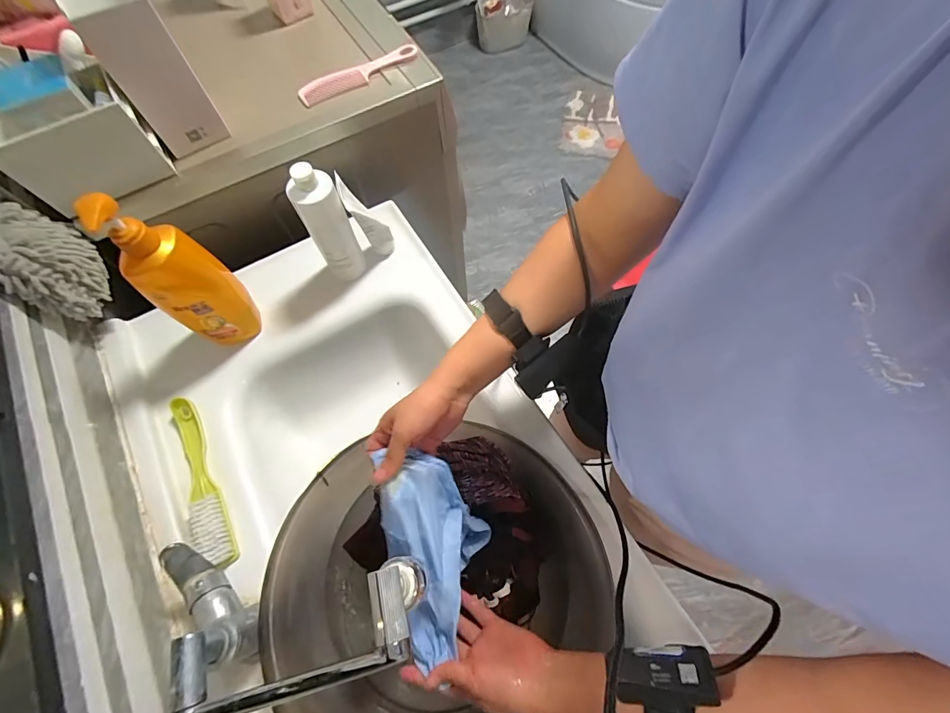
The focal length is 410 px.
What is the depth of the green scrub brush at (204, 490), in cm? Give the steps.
Opposite edges: (173, 399), (224, 569)
Real span parallel to the image plane ≈ 23.5 cm
Span in the image = √((224 − 173)² + (569 − 399)²) = 177 px
Distance from the camera = focal length × real span ÷ span in the image = 410 × 23.5 ÷ 177 = 54.4 cm
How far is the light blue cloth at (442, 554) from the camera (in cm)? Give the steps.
Opposite edges: (408, 457), (457, 656)
Real span parallel to the image plane ≈ 23.3 cm
Span in the image = √((457 − 408)² + (656 − 457)²) = 205 px
Distance from the camera = focal length × real span ÷ span in the image = 410 × 23.3 ÷ 205 = 46.6 cm
